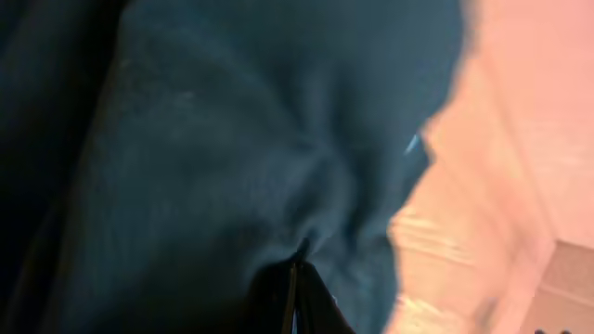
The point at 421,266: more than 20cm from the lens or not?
yes

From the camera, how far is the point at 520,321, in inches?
approx. 38.5in

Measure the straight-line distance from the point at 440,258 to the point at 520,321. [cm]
approx. 74.0cm

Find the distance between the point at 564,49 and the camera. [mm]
approx. 380mm

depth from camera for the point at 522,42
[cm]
approx. 40.1cm

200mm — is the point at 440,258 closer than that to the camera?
no

